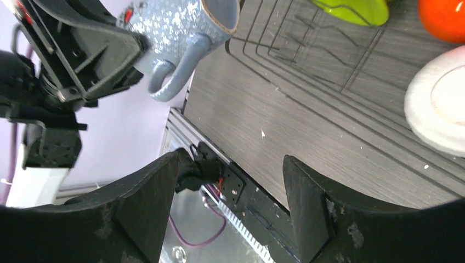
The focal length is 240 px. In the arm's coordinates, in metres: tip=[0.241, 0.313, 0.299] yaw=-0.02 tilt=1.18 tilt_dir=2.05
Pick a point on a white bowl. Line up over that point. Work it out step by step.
White bowl: pixel (435, 96)
Going straight down, the gripper lands at: (380, 153)
Error right in the picture: about 0.075 m
Error up in the picture: about 0.059 m
Picture right, in the arm's axes = (cos(yaw), sin(yaw)) = (cos(-0.02), sin(-0.02)) = (1.000, -0.020)
Picture up, in the arm's axes = (-sin(yaw), cos(yaw)) = (0.020, 1.000)
Move = error right * picture right + error up * picture up = 0.075 * (1.000, -0.020) + 0.059 * (0.020, 1.000) = (0.076, 0.057) m
Goal = tip + move = (0.241, 0.313) + (0.076, 0.057) = (0.317, 0.370) m
Length of the move = sqrt(0.076^2 + 0.057^2) = 0.095 m
Lined up to begin with (within 0.02 m)? 0.095 >= 0.02, so no
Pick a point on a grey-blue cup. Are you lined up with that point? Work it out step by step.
Grey-blue cup: pixel (186, 27)
Going straight down, the gripper lands at: (380, 153)
Error right in the picture: about -0.030 m
Error up in the picture: about 0.092 m
Picture right, in the arm's axes = (cos(yaw), sin(yaw)) = (cos(-0.02), sin(-0.02)) = (1.000, -0.020)
Picture up, in the arm's axes = (-sin(yaw), cos(yaw)) = (0.020, 1.000)
Move = error right * picture right + error up * picture up = -0.030 * (1.000, -0.020) + 0.092 * (0.020, 1.000) = (-0.028, 0.093) m
Goal = tip + move = (0.241, 0.313) + (-0.028, 0.093) = (0.213, 0.406) m
Length of the move = sqrt((-0.028)^2 + 0.093^2) = 0.097 m
Lined up (within 0.02 m)? 0.097 >= 0.02, so no
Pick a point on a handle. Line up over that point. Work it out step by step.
Handle: pixel (199, 42)
Going straight down, the gripper lands at: (380, 153)
Error right in the picture: about -0.028 m
Error up in the picture: about 0.082 m
Picture right, in the arm's axes = (cos(yaw), sin(yaw)) = (cos(-0.02), sin(-0.02)) = (1.000, -0.020)
Picture up, in the arm's axes = (-sin(yaw), cos(yaw)) = (0.020, 1.000)
Move = error right * picture right + error up * picture up = -0.028 * (1.000, -0.020) + 0.082 * (0.020, 1.000) = (-0.026, 0.083) m
Goal = tip + move = (0.241, 0.313) + (-0.026, 0.083) = (0.215, 0.396) m
Length of the move = sqrt((-0.026)^2 + 0.083^2) = 0.087 m
Lined up to begin with (within 0.02 m)? 0.087 >= 0.02, so no
